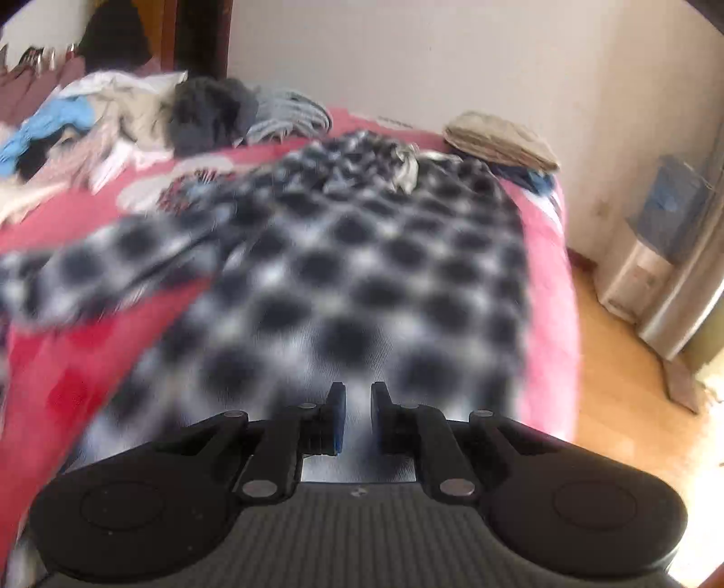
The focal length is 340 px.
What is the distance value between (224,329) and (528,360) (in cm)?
24.3

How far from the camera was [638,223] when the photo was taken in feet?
3.503

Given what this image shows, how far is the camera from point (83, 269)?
0.239 meters

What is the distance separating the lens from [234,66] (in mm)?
1570

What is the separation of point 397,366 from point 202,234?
23.1cm

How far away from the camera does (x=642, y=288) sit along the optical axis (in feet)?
3.444

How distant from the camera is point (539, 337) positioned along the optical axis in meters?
0.282

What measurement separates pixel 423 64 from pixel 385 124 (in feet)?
2.697

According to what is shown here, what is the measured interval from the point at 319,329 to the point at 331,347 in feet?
0.056

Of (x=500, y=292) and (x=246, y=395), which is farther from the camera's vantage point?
(x=500, y=292)

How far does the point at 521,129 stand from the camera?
2.073 feet

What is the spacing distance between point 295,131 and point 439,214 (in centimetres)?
33.6

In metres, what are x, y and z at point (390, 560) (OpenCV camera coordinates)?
(0.004, 0.036, 0.039)

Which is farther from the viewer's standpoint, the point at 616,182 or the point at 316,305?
the point at 616,182

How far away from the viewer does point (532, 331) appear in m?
0.284

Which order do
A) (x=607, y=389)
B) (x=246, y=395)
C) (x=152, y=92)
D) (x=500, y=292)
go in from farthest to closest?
(x=607, y=389), (x=152, y=92), (x=500, y=292), (x=246, y=395)

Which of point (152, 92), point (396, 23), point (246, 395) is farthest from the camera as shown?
point (396, 23)

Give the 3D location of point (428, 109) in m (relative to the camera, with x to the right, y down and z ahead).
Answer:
(0.294, -0.913, 1.312)

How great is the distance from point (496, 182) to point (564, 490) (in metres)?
0.499

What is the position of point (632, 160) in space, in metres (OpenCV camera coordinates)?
(1.115, -0.626, 0.962)

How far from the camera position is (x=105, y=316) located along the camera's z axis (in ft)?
0.732

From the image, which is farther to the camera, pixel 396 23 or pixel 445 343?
pixel 396 23

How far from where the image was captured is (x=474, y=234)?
35.1 centimetres
